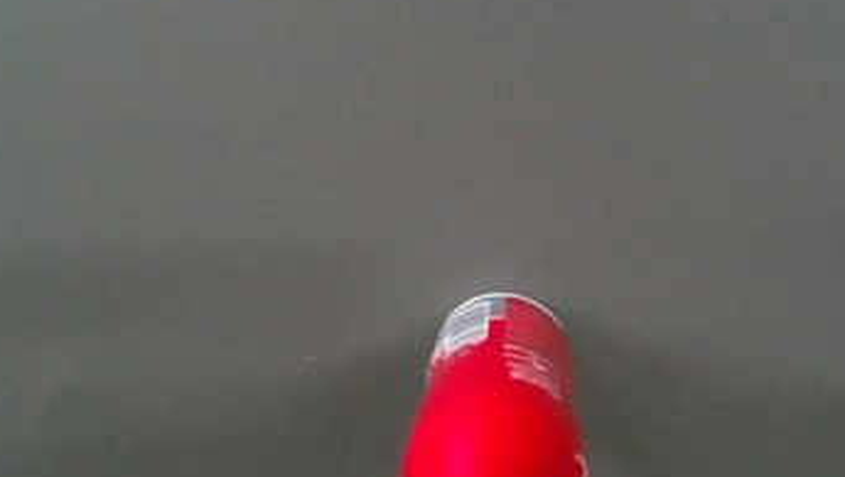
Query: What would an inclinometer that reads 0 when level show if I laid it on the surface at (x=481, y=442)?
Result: 74 deg
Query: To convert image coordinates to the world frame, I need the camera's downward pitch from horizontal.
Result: 77 deg
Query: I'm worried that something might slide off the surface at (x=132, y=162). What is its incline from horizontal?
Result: 0 deg
